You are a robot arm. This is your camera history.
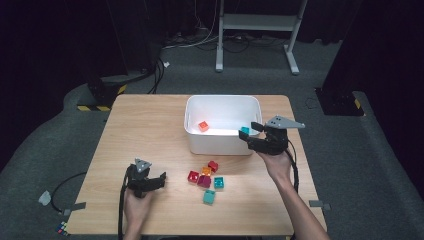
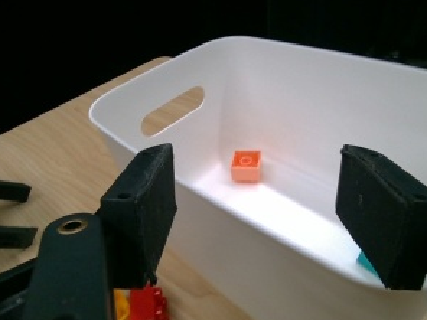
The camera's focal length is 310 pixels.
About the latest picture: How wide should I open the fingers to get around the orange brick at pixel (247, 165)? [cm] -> 3.2 centimetres
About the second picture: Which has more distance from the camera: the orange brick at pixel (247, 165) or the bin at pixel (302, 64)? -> The orange brick
